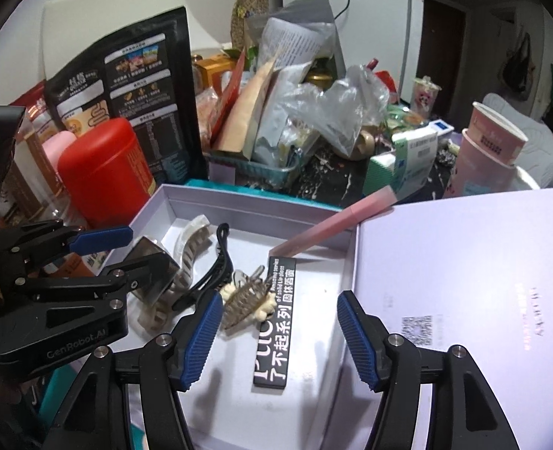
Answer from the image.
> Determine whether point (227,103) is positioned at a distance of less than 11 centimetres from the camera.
no
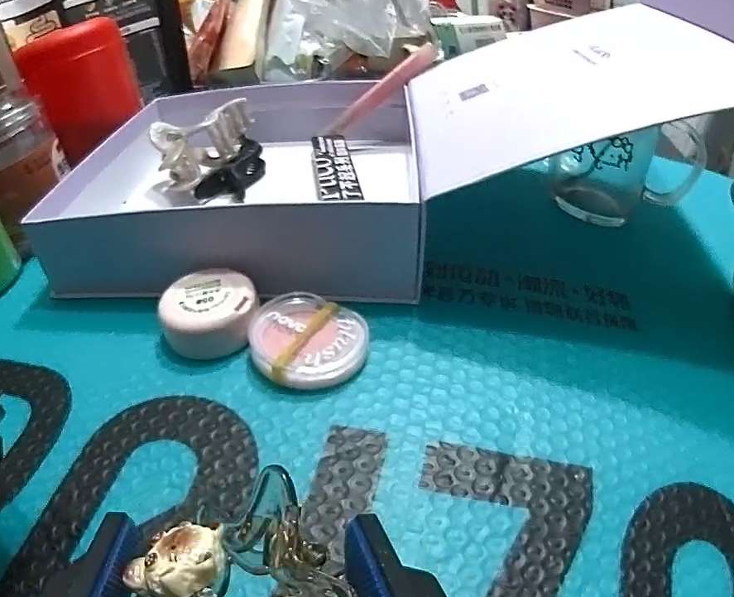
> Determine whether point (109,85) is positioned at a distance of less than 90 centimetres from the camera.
yes
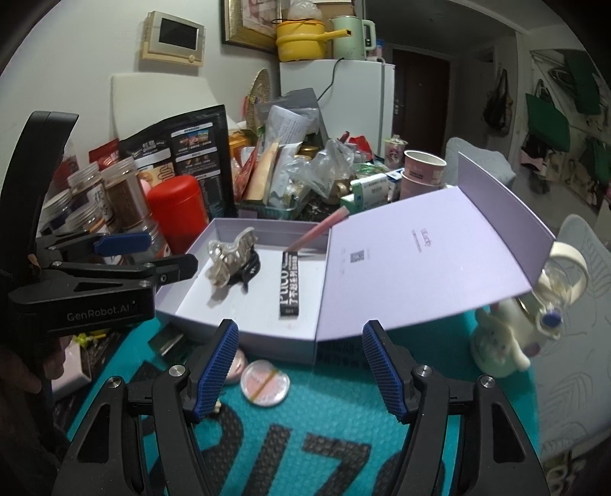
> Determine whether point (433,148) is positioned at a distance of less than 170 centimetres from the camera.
no
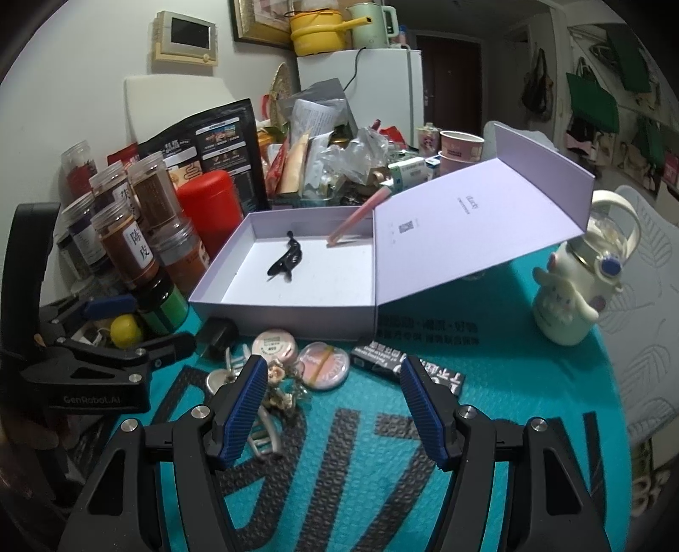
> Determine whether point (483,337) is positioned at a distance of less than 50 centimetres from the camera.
yes
